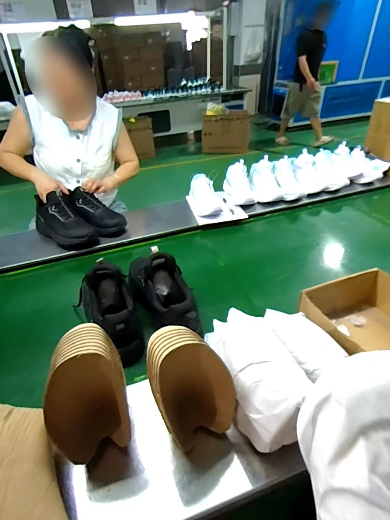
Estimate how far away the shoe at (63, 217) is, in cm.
106.3
